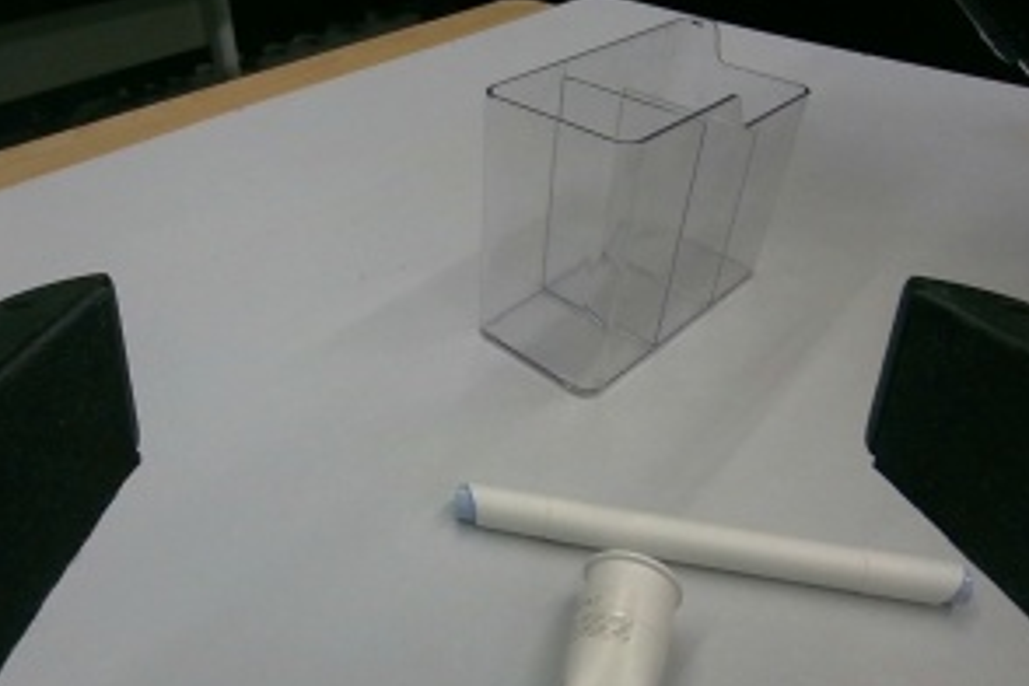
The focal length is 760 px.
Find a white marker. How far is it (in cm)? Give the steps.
Location: (785, 558)
Edges: (455, 503), (969, 589)
Size in pixels = sqrt((969 - 455)^2 + (589 - 503)^2) = 521 px
True size: about 15.0 cm
Distance = focal length * true size / size in pixels = 760 * 15.0 / 521 = 21.9 cm
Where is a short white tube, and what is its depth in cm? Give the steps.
Location: (631, 589)
Edges: (568, 649), (660, 669)
Size in pixels = sqrt((660 - 568)^2 + (669 - 649)^2) = 94 px
True size: about 2.2 cm
Distance = focal length * true size / size in pixels = 760 * 2.2 / 94 = 17.8 cm
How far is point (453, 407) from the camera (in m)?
0.282
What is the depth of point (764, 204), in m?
0.318
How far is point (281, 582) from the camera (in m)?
0.224
